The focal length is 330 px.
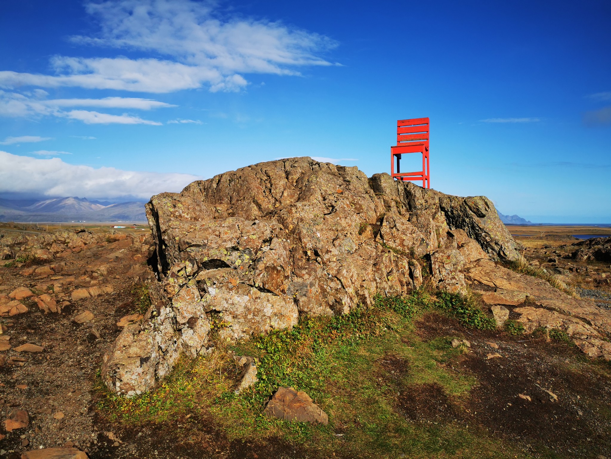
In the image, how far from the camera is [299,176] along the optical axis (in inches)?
773

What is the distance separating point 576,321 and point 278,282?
13.3 m

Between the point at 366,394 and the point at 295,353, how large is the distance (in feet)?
8.74

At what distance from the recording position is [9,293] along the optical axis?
49.6 ft

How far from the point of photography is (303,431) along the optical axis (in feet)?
28.6

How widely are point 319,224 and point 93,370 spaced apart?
412 inches

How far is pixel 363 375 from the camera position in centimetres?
1102

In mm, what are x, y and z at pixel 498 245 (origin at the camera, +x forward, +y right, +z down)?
(20422, 11798, 995)

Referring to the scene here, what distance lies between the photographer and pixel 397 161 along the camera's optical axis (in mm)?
23844

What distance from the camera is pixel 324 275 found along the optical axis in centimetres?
1420

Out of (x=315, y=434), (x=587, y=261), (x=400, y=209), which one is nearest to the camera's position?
(x=315, y=434)

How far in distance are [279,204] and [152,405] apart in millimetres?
11000

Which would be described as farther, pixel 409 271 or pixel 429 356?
pixel 409 271

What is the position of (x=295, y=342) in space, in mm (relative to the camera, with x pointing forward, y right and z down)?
(11828, -344, 4011)

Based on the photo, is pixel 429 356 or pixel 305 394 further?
pixel 429 356

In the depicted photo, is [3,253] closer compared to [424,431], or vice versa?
[424,431]

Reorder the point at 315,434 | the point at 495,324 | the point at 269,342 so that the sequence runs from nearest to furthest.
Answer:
the point at 315,434, the point at 269,342, the point at 495,324

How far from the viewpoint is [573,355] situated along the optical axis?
518 inches

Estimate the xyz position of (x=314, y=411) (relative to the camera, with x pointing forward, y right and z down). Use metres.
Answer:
(9.15, 0.24, 4.98)

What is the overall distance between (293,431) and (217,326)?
15.4 ft

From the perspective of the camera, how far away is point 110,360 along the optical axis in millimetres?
9992

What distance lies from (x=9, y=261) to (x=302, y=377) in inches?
792

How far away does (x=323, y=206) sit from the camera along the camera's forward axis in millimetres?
17391
